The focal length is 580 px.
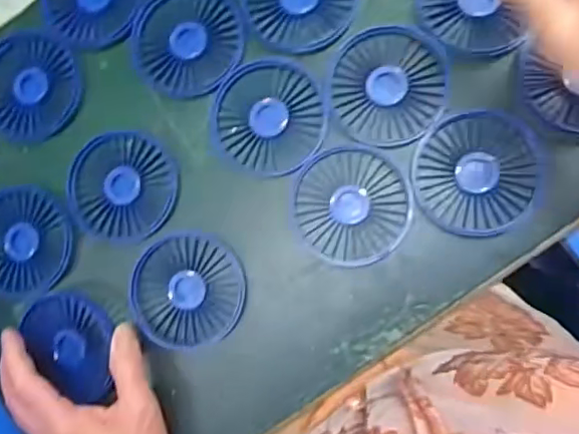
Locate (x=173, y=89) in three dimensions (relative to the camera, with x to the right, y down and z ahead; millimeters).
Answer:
(-92, -100, 453)

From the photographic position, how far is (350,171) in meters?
0.44

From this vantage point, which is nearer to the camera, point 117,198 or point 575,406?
point 575,406

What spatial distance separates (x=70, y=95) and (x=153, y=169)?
95mm

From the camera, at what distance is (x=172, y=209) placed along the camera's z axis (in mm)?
448

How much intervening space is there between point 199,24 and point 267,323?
23.6 centimetres

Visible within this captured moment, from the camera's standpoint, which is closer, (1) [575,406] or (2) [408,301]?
(1) [575,406]

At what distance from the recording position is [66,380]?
1.414 feet

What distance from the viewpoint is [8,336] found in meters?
0.42

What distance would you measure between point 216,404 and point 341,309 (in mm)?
121

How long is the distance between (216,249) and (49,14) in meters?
0.24

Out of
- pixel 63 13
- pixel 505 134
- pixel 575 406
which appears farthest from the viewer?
pixel 63 13

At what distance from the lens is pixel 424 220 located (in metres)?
0.42

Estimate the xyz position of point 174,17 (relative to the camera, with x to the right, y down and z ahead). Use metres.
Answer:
(-0.090, -0.156, 0.450)

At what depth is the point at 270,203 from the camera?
0.44 metres

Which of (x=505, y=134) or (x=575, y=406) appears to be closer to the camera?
(x=575, y=406)

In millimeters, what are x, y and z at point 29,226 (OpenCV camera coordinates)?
(-209, 7, 455)

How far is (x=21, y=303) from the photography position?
0.46 m

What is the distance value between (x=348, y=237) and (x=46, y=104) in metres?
0.27

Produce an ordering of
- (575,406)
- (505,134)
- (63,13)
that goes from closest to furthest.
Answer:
(575,406)
(505,134)
(63,13)

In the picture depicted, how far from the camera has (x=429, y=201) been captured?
0.42m

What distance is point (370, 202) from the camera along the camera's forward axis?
0.43m

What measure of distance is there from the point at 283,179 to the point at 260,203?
0.99 inches
